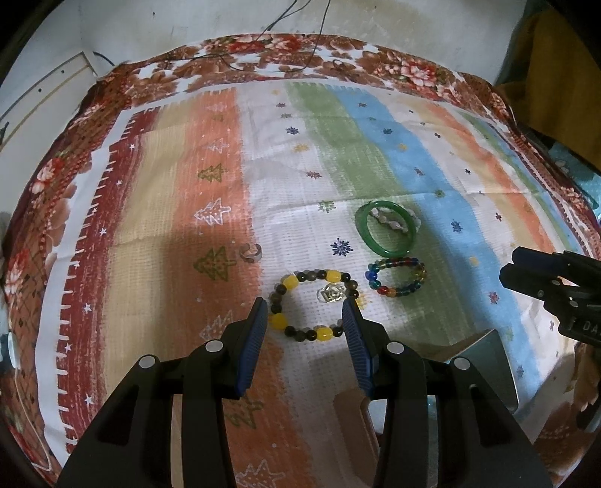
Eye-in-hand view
Camera-to-point at 254,232 range? [centimetres] Roughly is fine. Format: JSON
Answer: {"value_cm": 24}
If you measured straight from the point at 232,293 to the point at 150,371 with a ruler, what would you get? [centimetres] Roughly is fine. Format: JSON
Answer: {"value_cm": 15}
Estimate the camera's range to the point at 150,371. [centimetres] Roughly is fine. Format: JSON
Answer: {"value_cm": 6}
Which is closest to the camera between the point at 232,293 and the point at 334,424? Format: JSON
Answer: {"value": "point at 334,424"}
